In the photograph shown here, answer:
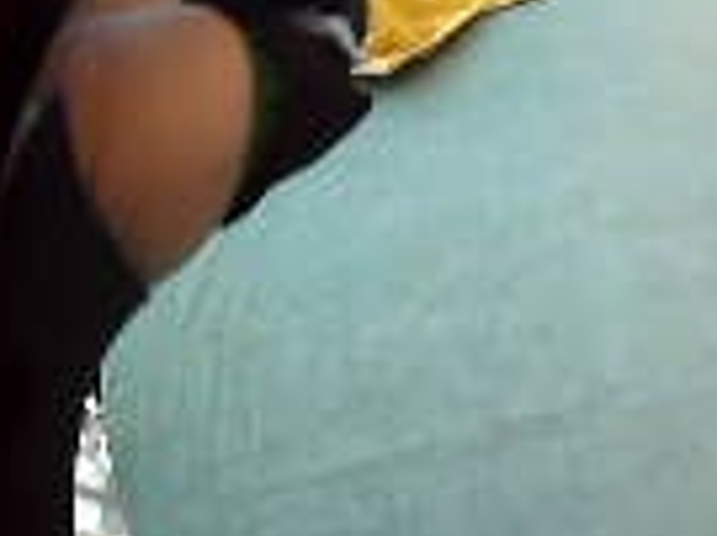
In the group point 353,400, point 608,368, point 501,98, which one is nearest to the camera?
point 608,368

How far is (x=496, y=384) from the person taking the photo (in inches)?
6.55

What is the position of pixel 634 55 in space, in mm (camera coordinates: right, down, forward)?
(170, -162, 250)

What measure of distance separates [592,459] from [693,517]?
0.044m

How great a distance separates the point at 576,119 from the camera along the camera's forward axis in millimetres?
232

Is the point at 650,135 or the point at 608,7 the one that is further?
the point at 608,7

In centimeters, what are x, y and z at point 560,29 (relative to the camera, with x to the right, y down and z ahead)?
(12.9, -19.4, 29.8)

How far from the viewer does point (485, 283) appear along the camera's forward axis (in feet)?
0.644

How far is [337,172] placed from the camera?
11.45 inches

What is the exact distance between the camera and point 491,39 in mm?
318

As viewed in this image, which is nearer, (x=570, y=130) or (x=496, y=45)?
(x=570, y=130)

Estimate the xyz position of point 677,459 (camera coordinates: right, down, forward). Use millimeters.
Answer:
(106, 71, 115)

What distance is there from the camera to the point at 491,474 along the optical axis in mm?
148

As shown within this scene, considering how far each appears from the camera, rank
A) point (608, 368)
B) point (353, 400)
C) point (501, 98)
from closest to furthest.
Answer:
point (608, 368) < point (353, 400) < point (501, 98)

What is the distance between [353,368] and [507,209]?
108 mm

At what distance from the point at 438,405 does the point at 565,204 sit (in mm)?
116

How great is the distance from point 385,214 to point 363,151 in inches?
2.53

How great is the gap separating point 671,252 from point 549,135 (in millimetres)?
106

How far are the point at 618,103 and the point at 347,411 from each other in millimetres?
229

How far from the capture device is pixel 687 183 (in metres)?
0.176

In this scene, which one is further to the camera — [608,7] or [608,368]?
[608,7]

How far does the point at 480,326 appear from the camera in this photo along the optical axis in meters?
0.185

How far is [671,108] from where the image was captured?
0.685 feet
